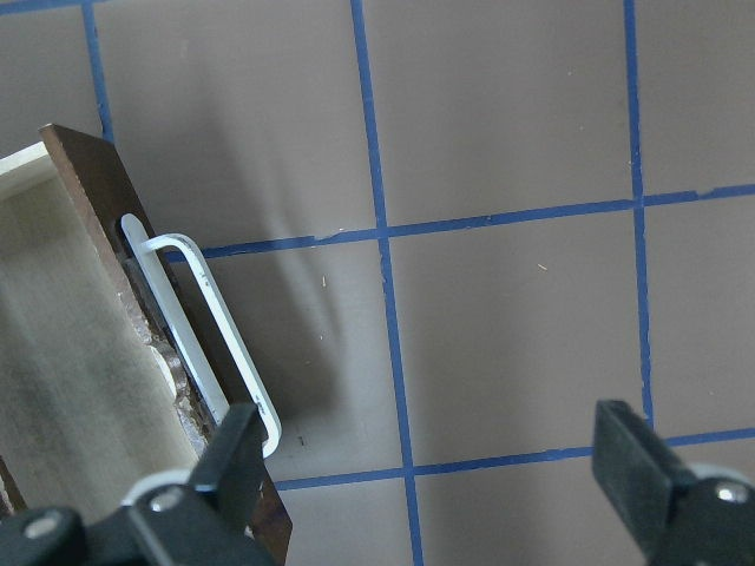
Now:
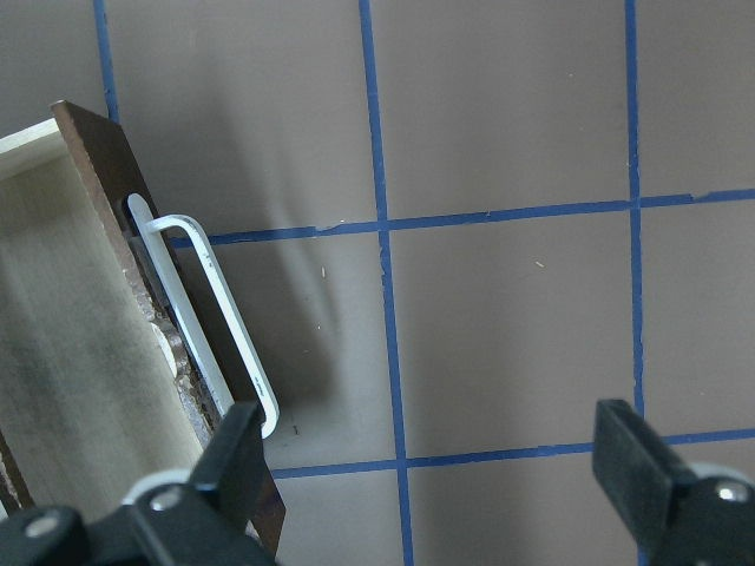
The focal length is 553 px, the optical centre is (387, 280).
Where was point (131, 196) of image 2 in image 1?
[124, 216]
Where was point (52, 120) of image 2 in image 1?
[41, 144]
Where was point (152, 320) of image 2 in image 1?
[150, 343]
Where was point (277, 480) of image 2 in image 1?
[283, 491]
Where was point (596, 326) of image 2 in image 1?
[602, 327]
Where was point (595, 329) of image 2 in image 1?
[601, 331]
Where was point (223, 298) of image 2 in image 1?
[220, 317]
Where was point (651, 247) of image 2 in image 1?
[656, 246]
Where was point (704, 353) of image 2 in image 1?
[713, 352]
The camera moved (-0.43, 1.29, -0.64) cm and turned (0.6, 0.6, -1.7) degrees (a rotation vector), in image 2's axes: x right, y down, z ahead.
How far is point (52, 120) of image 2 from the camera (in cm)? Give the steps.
In image 1: (41, 144)
Lens distortion: small
Corrected for the turn = (41, 144) rotated by (-0.6, -0.6, 1.7) degrees = (38, 139)
Disparity in y = 139 - 120 = 19 px
Pixels from centre = 139 - 280 = -141 px
Depth = (focal length * move down - pixels from centre * move ahead) / disparity = (553 * 1.29 - (-141) * (-0.64)) / 19 = (713.37 - 90.24) / 19 = 623.13 / 19 = 32.8 cm
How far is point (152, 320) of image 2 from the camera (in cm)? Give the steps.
In image 1: (150, 343)
Lens distortion: small
Corrected for the turn = (150, 343) rotated by (-0.6, -0.6, 1.7) degrees = (141, 342)
Disparity in y = 342 - 320 = 22 px
Pixels from centre = 342 - 280 = 62 px
Depth = (focal length * move down - pixels from centre * move ahead) / disparity = (553 * 1.29 - 62 * (-0.64)) / 22 = (713.37 - (-39.68)) / 22 = 753.05 / 22 = 34.2 cm
